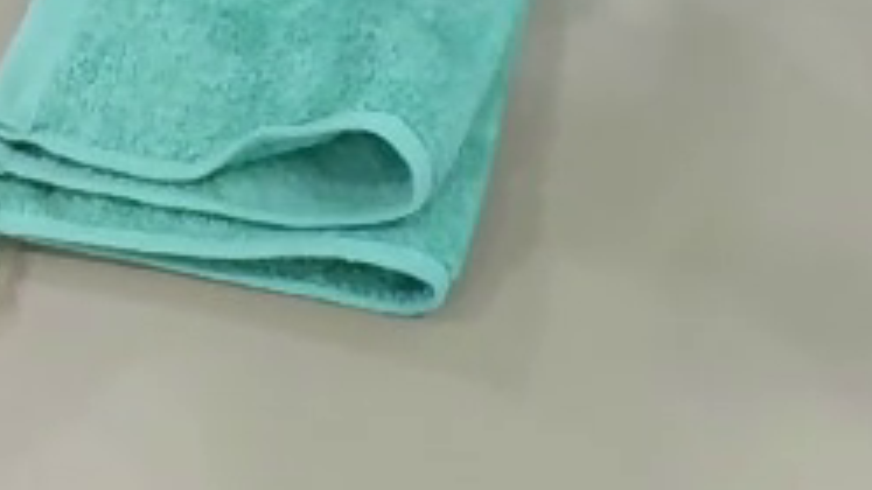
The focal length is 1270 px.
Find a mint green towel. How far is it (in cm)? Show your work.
Location: (239, 99)
Edges: (26, 19), (499, 119)
Apparent span = sqrt((499 - 26)**2 + (119 - 19)**2) = 483 px
Actual span ~ 17.1 cm
Depth = focal length * actual span / apparent span = 1270 * 17.1 / 483 = 45.0 cm
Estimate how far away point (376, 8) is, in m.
0.442
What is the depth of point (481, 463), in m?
0.355
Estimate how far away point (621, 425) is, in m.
0.363
